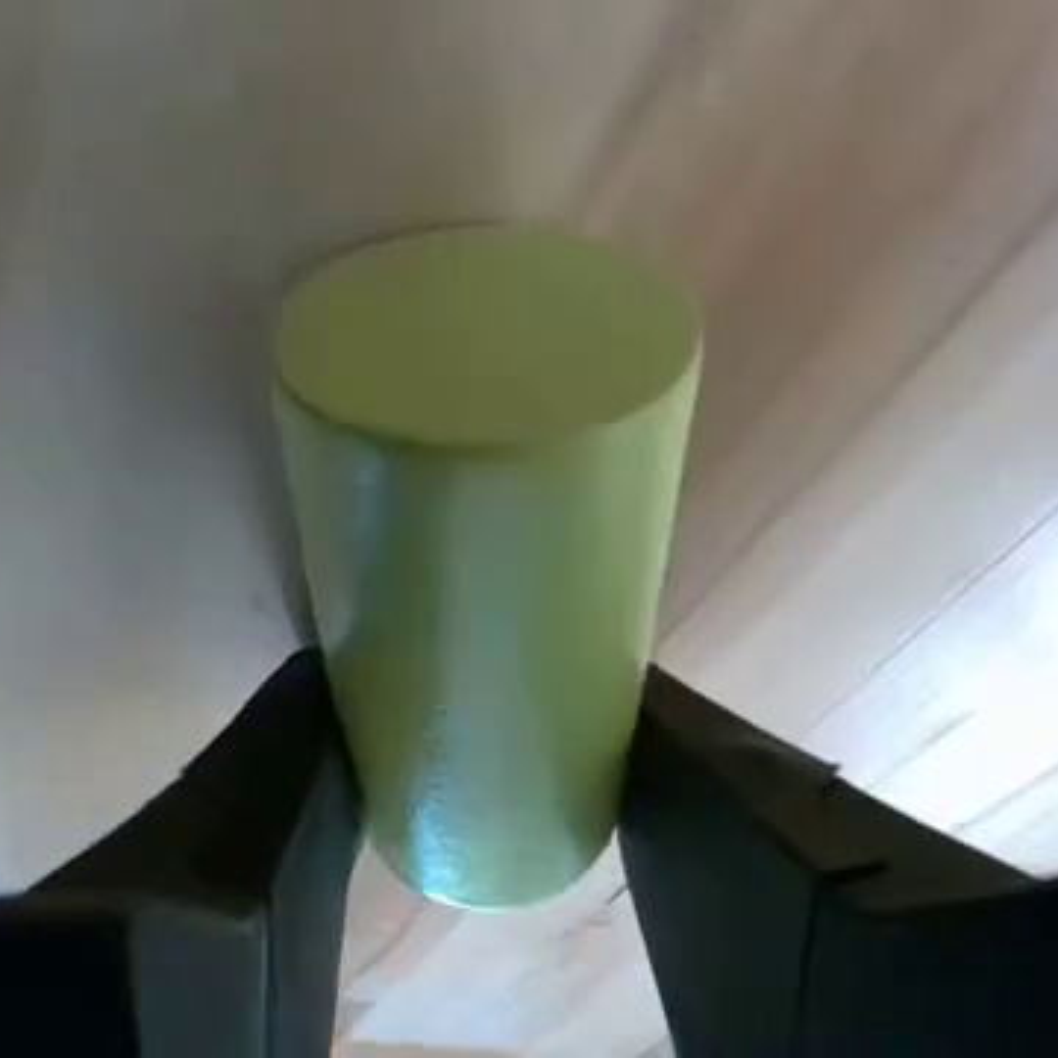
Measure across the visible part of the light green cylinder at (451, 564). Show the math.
True size ≈ 6.2 cm
Opposite edges: (397, 872), (511, 227)
Apparent size = √((511 - 397)² + (872 - 227)²) = 655 px
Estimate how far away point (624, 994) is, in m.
0.197
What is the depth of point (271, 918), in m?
0.065
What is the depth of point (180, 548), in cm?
9.7
